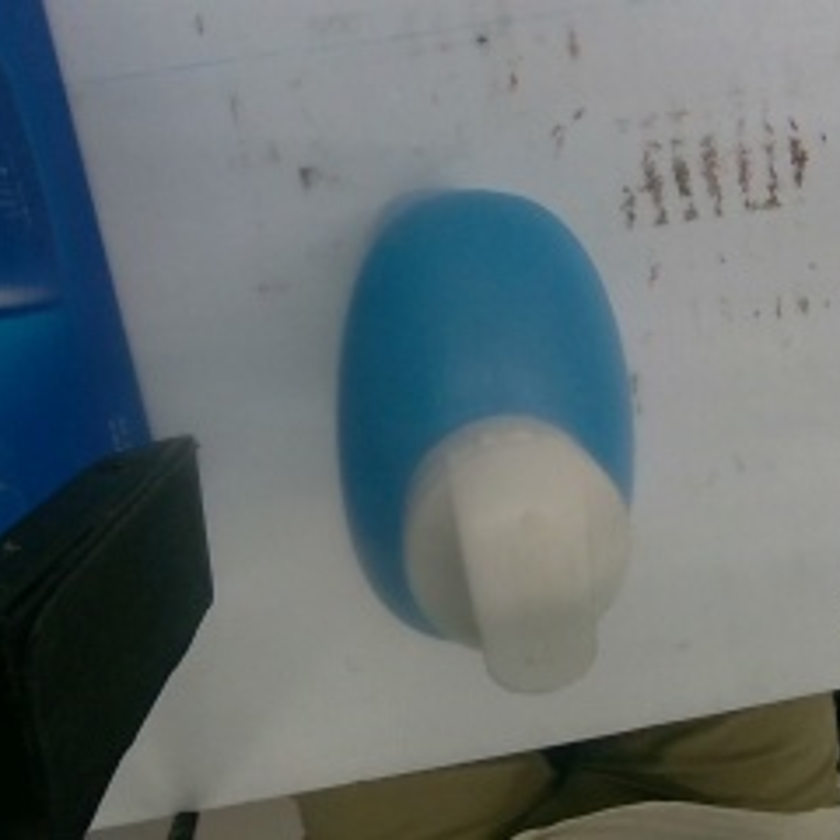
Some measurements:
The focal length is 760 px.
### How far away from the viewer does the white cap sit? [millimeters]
about 102 mm

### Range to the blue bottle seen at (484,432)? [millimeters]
about 112 mm

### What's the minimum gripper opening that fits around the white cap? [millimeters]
about 31 mm

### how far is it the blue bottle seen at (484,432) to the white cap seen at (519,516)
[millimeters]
about 16 mm

